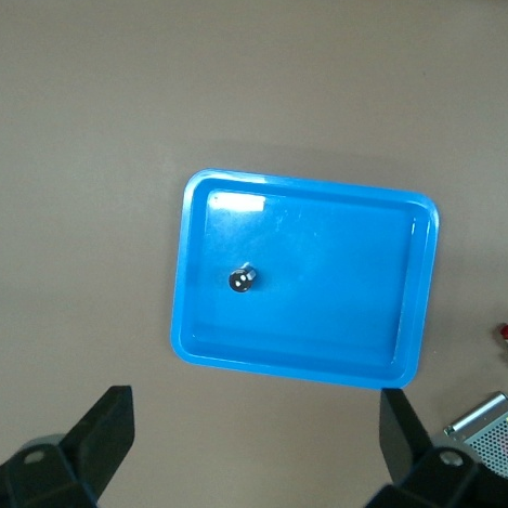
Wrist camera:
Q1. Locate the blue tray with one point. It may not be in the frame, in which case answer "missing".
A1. <302, 362>

